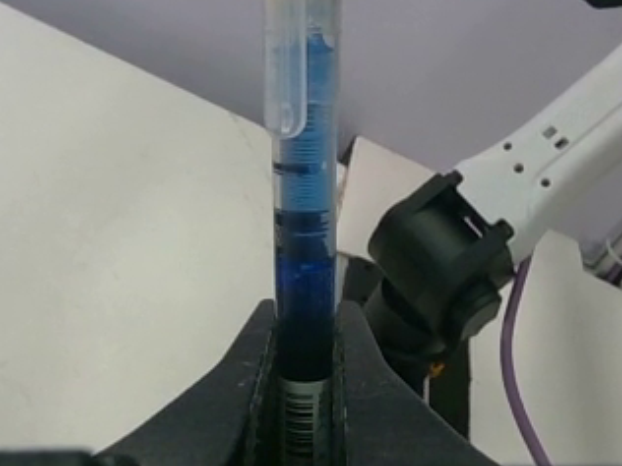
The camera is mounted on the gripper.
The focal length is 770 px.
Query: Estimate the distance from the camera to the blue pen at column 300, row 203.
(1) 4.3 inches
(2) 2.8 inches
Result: (1)
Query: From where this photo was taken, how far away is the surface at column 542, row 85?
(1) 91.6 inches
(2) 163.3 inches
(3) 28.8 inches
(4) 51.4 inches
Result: (3)
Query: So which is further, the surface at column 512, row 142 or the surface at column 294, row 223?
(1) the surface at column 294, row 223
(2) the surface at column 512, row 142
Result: (2)
